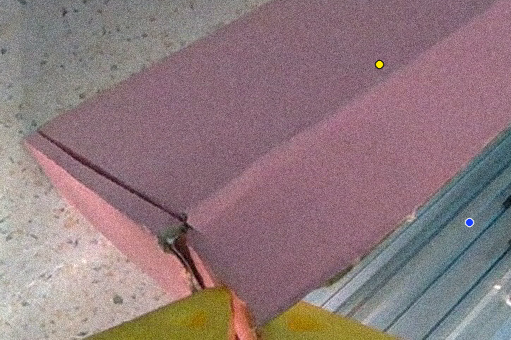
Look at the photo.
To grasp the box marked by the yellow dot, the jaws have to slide right.
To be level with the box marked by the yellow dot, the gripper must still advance 47 mm.
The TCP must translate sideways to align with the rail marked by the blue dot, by 144 mm right.
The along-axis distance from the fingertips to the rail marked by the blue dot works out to 218 mm.
